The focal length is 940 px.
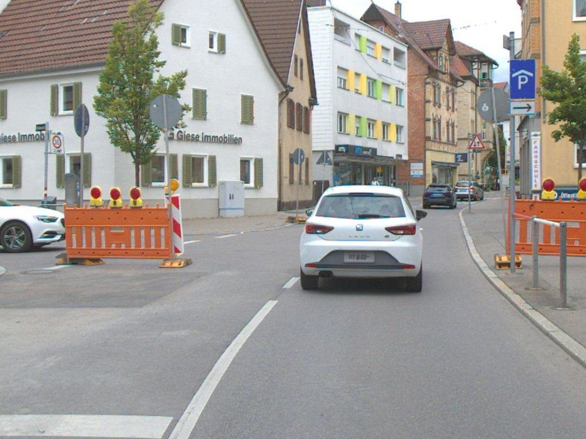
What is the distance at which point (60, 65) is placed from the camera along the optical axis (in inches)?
1388

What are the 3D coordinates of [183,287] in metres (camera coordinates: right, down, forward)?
(-1.61, 0.95, 13.92)

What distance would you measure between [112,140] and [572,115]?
16790mm

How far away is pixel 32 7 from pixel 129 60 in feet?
40.6

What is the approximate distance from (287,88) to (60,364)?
3891 cm

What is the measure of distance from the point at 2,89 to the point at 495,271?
2677cm

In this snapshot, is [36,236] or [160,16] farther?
[160,16]

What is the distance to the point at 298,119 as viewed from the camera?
163ft

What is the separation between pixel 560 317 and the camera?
1041 cm

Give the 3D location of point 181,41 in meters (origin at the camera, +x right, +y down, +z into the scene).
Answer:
(-4.28, -6.51, 35.95)

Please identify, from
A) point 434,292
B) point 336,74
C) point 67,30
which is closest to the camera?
point 434,292

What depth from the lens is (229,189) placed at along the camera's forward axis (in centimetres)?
3784

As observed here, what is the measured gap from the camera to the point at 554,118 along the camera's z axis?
1340 inches

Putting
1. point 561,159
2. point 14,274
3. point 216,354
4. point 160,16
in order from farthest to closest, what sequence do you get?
point 561,159 > point 160,16 > point 14,274 > point 216,354

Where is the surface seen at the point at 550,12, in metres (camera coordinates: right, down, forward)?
(11.52, -8.85, 41.69)

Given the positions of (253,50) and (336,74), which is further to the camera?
(336,74)

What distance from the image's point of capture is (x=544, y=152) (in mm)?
41891

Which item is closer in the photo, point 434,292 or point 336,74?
point 434,292

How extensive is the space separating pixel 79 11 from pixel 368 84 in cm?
3672

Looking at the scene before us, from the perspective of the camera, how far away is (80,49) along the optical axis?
35730mm

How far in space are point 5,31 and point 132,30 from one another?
11288 mm

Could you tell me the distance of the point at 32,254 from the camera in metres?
20.3

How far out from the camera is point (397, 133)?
79.3m
